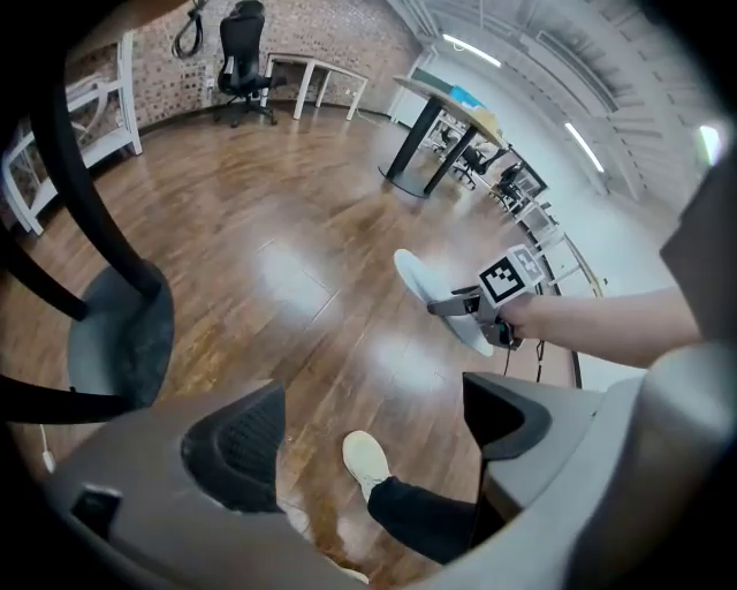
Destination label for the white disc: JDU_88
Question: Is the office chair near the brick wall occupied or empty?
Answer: The chair is empty.

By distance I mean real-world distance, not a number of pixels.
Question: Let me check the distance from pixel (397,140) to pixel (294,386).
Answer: 3873 mm

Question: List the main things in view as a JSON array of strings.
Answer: ["gripper jaws", "white plate-like disc", "black-and-white square marker", "person's arm", "pale shoe", "wooden floor", "office chairs", "tables", "brick wall", "ceiling lights"]

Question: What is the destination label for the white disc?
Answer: JDU_88

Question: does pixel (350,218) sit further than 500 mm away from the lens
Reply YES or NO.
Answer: YES

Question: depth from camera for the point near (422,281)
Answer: 362 mm

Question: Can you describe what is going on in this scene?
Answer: A person in dark trousers and pale shoes stands in a large room with a shiny wooden floor, holding a gripper that grasps a white, plate-like disc. The jaws of another gripper fill the bottom of the view. Tables, office chairs and a brick wall are in the background.

